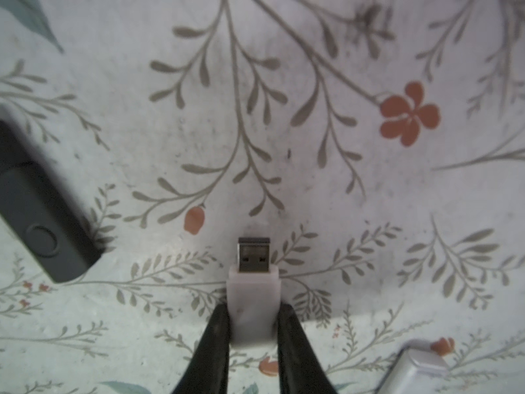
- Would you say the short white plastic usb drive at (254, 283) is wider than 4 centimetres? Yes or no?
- No
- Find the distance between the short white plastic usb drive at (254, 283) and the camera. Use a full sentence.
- The estimated depth of the short white plastic usb drive at (254, 283) from the camera is 84 millimetres.
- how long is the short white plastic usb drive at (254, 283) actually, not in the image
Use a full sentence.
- A ruler laid along the short white plastic usb drive at (254, 283) would read about 43 millimetres.
